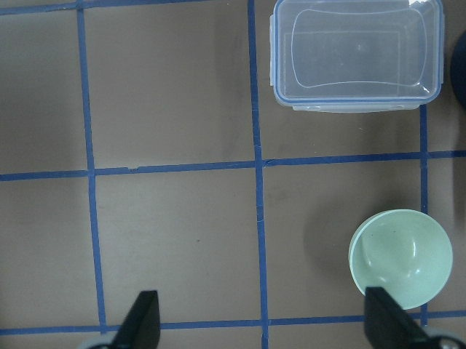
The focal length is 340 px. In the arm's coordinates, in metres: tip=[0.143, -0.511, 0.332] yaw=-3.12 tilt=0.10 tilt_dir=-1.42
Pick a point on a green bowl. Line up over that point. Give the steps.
Green bowl: at (400, 254)
Where the gripper would land: (248, 213)
Offset right in the picture ≈ 0.220 m
Offset up in the picture ≈ -0.065 m
Picture right, in the arm's axes = (cos(yaw), sin(yaw)) = (cos(-3.12), sin(-3.12)) = (-1.000, -0.022)
Picture up, in the arm's axes = (-sin(yaw), cos(yaw)) = (0.022, -1.000)
Move = offset right × picture right + offset up × picture up = 0.220 × (-1.000, -0.022) + (-0.065) × (0.022, -1.000) = (-0.221, 0.060) m
New position = tip + move = (0.143, -0.511) + (-0.221, 0.060) = (-0.078, -0.451) m
Length of the move = √((-0.221)² + 0.060²) = 0.229 m
Lined up already (within 0.02 m)? 0.229 ≥ 0.02, so no
